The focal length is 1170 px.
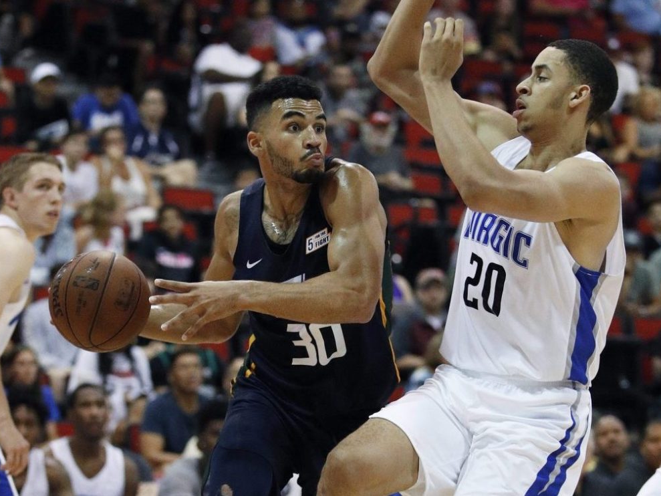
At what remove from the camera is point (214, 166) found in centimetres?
1221

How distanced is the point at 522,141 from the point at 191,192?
688 centimetres

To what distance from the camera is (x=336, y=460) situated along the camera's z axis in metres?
3.93

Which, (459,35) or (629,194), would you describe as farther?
(629,194)

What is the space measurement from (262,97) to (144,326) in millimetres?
1005

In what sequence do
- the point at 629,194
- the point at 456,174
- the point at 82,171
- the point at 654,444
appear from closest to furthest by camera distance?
the point at 456,174 < the point at 654,444 < the point at 82,171 < the point at 629,194

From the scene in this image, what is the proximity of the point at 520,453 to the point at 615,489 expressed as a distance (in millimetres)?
3861

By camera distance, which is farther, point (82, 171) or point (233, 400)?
point (82, 171)

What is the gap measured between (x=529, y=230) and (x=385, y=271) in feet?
2.73

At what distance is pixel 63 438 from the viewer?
289 inches

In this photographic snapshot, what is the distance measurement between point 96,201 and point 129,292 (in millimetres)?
5433

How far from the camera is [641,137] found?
549 inches

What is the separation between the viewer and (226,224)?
480 centimetres

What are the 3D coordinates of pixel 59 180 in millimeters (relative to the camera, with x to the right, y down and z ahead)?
(-1283, -322, 5619)

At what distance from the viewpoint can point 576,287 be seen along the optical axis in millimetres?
4089

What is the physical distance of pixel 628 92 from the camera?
14897 mm

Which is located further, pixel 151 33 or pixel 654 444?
pixel 151 33

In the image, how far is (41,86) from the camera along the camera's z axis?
1160cm

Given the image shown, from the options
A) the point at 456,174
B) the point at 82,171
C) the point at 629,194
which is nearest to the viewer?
the point at 456,174

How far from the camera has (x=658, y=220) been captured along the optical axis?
12159 millimetres

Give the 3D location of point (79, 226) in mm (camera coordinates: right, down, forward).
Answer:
(-2067, -179, 9775)

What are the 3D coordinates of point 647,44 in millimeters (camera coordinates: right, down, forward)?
(4339, -2789, 15950)

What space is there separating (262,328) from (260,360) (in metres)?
0.15
